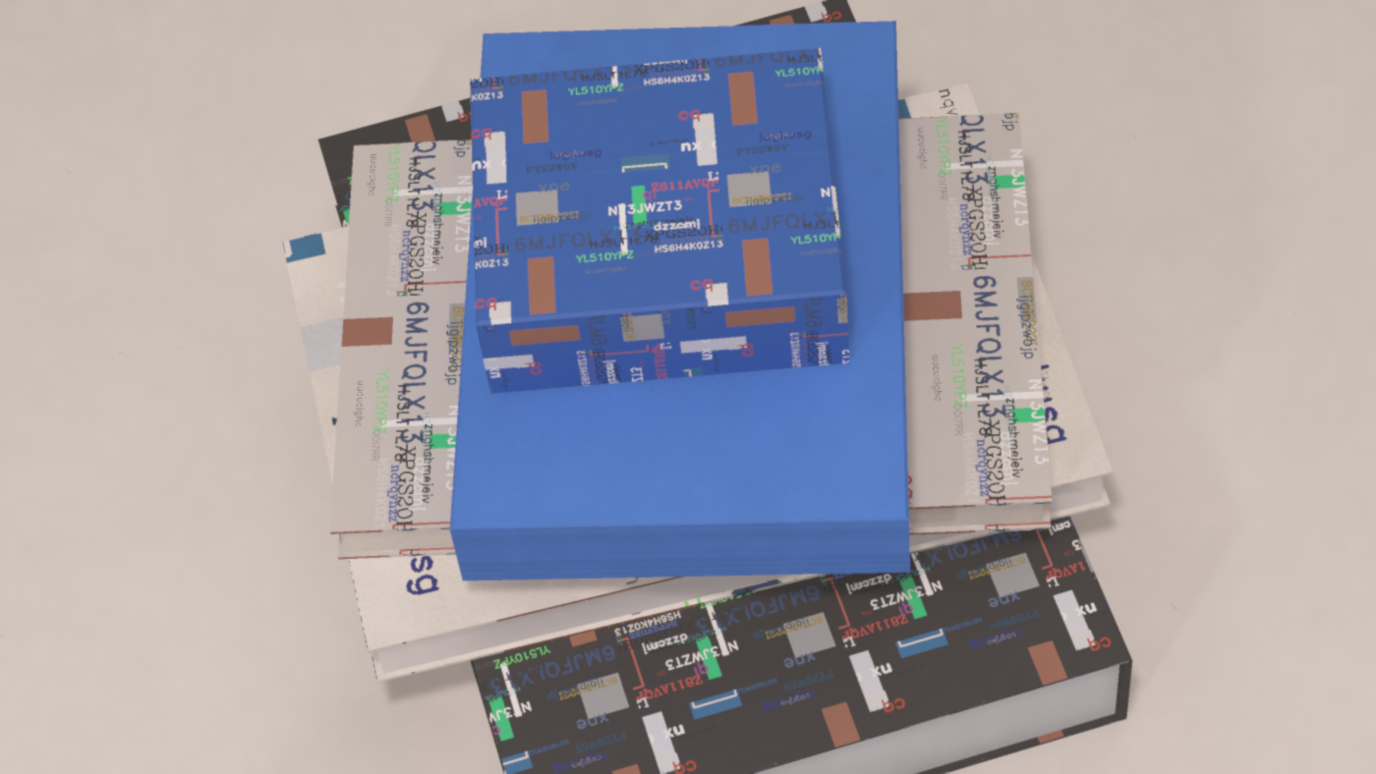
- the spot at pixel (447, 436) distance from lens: 80 cm
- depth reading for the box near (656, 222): 76 cm
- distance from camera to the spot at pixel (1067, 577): 80 cm
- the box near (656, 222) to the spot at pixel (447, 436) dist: 8 cm
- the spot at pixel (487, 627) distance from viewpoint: 79 cm
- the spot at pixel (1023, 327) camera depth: 80 cm
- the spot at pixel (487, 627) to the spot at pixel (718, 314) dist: 10 cm
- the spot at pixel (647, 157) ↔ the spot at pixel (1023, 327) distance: 11 cm
